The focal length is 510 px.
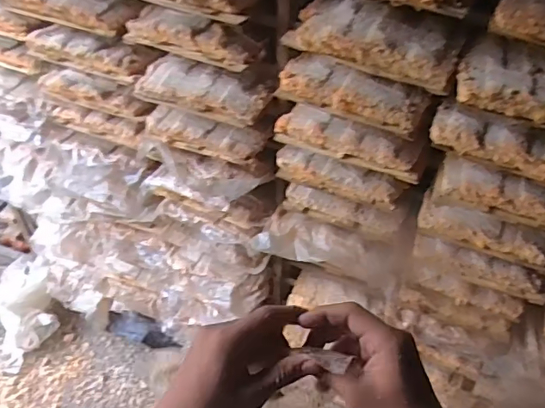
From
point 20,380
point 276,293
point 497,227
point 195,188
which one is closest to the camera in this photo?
point 497,227

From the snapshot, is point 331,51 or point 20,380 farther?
point 20,380

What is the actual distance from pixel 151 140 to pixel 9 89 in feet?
1.298

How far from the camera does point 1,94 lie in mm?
1156

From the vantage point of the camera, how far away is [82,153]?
114.1 cm

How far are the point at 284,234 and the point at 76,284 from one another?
2.894ft

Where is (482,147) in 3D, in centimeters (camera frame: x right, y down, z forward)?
(29.3, -7.8, 70.5)

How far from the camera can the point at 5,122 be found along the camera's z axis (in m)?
1.236

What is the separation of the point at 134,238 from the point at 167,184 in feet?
1.032

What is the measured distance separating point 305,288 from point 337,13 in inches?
25.32

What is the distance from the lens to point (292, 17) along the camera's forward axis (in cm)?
81.7

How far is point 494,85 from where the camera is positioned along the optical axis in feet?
2.157

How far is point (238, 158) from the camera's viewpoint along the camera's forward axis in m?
0.940

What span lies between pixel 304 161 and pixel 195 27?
0.942 feet

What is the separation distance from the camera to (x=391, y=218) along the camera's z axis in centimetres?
92.6

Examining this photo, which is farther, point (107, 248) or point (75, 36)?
point (107, 248)

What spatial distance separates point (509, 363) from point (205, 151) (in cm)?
71.3

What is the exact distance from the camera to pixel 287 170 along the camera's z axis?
91.3 cm

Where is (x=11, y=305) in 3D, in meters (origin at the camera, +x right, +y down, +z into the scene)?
(-0.794, 0.312, 1.594)

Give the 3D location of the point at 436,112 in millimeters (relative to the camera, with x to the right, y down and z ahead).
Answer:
(246, -136, 766)

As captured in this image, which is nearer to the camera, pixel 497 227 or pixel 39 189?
pixel 497 227

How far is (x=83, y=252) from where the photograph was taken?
145.2 centimetres

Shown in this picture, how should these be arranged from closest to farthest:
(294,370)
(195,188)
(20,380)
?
(294,370) → (195,188) → (20,380)
